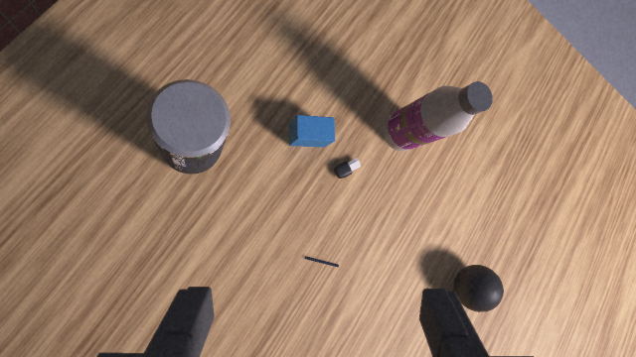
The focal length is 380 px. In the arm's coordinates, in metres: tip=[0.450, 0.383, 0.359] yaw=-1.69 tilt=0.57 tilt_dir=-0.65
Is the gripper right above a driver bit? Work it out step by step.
Driver bit: at (321, 261)
Going straight down, the gripper lands at: (238, 252)
Error right in the image ≈ 0.098 m
Error up in the image ≈ -0.012 m
Image right, in the arm's axes = (cos(yaw), sin(yaw)) = (cos(-1.69), sin(-1.69)) = (-0.119, -0.993)
Image up, in the arm's axes = (-sin(yaw), cos(yaw)) = (0.993, -0.119)
Move = error right × image right + error up × image up = 0.098 × (-0.119, -0.993) + (-0.012) × (0.993, -0.119) = (-0.024, -0.096) m
Target = tip + move = (0.450, 0.383) + (-0.024, -0.096) = (0.426, 0.287) m
Length of the move = √((-0.024)² + (-0.096)²) = 0.099 m
Lined up (within 0.02 m)? 0.099 ≥ 0.02, so no
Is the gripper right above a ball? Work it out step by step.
Ball: at (478, 288)
Going straight down, the gripper lands at: (238, 252)
Error right in the image ≈ 0.283 m
Error up in the image ≈ -0.045 m
Image right, in the arm's axes = (cos(yaw), sin(yaw)) = (cos(-1.69), sin(-1.69)) = (-0.119, -0.993)
Image up, in the arm's axes = (-sin(yaw), cos(yaw)) = (0.993, -0.119)
Move = error right × image right + error up × image up = 0.283 × (-0.119, -0.993) + (-0.045) × (0.993, -0.119) = (-0.078, -0.276) m
Target = tip + move = (0.450, 0.383) + (-0.078, -0.276) = (0.372, 0.107) m
Length of the move = √((-0.078)² + (-0.276)²) = 0.287 m
Lined up (within 0.02 m)? 0.287 ≥ 0.02, so no
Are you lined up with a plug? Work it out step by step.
Plug: at (346, 168)
Going straight down, the gripper lands at: (238, 252)
Error right in the image ≈ 0.127 m
Error up in the image ≈ 0.102 m
Image right, in the arm's axes = (cos(yaw), sin(yaw)) = (cos(-1.69), sin(-1.69)) = (-0.119, -0.993)
Image up, in the arm's axes = (-sin(yaw), cos(yaw)) = (0.993, -0.119)
Move = error right × image right + error up × image up = 0.127 × (-0.119, -0.993) + 0.102 × (0.993, -0.119) = (0.086, -0.138) m
Target = tip + move = (0.450, 0.383) + (0.086, -0.138) = (0.536, 0.245) m
Length of the move = √(0.086² + (-0.138)²) = 0.163 m
Lined up (within 0.02 m)? 0.163 ≥ 0.02, so no
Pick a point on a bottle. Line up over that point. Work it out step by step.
Bottle: at (435, 115)
Going straight down, the gripper lands at: (238, 252)
Error right in the image ≈ 0.189 m
Error up in the image ≈ 0.147 m
Image right, in the arm's axes = (cos(yaw), sin(yaw)) = (cos(-1.69), sin(-1.69)) = (-0.119, -0.993)
Image up, in the arm's axes = (-sin(yaw), cos(yaw)) = (0.993, -0.119)
Move = error right × image right + error up × image up = 0.189 × (-0.119, -0.993) + 0.147 × (0.993, -0.119) = (0.123, -0.205) m
Target = tip + move = (0.450, 0.383) + (0.123, -0.205) = (0.573, 0.178) m
Length of the move = √(0.123² + (-0.205)²) = 0.239 m
Lined up already (within 0.02 m)? 0.239 ≥ 0.02, so no
